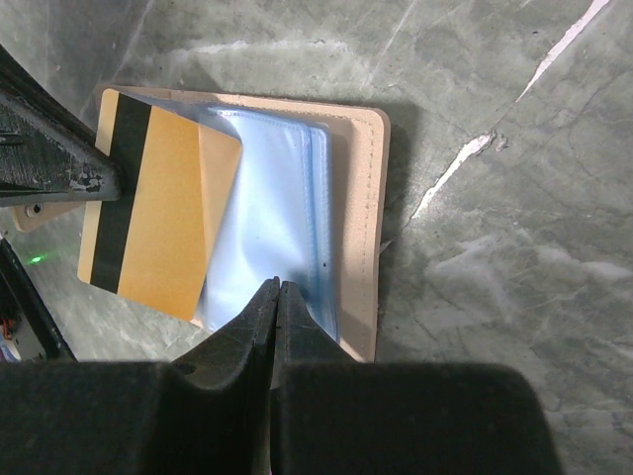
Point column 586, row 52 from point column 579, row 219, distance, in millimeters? 36 millimeters.
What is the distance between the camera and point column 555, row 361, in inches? 4.4 inches.
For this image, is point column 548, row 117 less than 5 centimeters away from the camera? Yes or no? No.
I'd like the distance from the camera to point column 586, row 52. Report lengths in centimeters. 9.2 centimeters.
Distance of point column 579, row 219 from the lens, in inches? 3.9 inches.
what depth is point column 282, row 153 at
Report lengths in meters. 0.137 meters.
